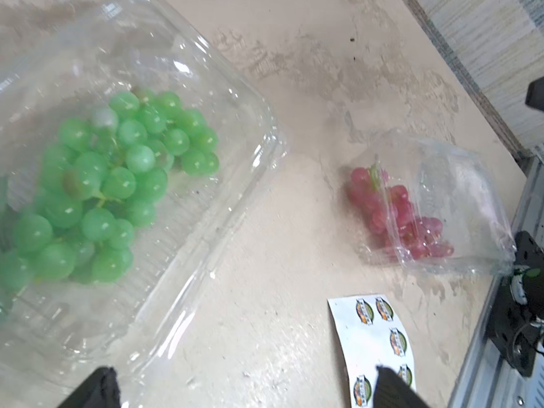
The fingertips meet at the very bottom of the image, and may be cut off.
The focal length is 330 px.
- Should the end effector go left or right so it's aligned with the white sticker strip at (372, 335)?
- right
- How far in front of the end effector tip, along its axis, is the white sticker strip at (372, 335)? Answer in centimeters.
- about 15 cm
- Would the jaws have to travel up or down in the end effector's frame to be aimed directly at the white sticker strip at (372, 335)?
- down
